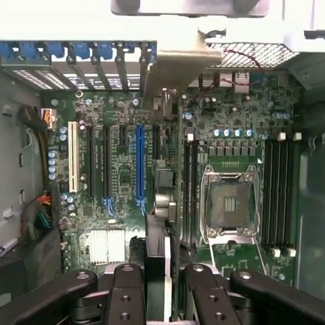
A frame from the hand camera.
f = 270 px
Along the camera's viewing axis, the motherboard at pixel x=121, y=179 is 33.5 centimeters out.
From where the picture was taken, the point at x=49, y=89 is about 30.5 centimeters away.
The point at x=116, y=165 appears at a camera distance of 33.3 centimeters.
